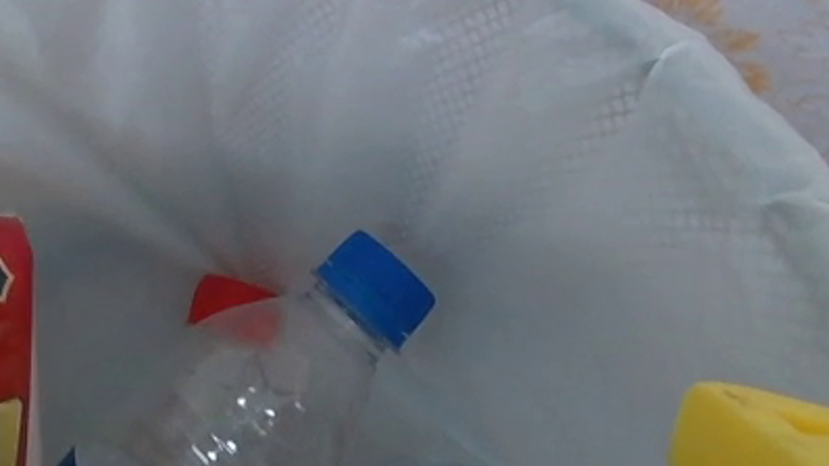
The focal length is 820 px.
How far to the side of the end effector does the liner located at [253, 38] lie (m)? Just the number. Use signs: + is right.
-0.013
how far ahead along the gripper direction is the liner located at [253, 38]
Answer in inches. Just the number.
5.0
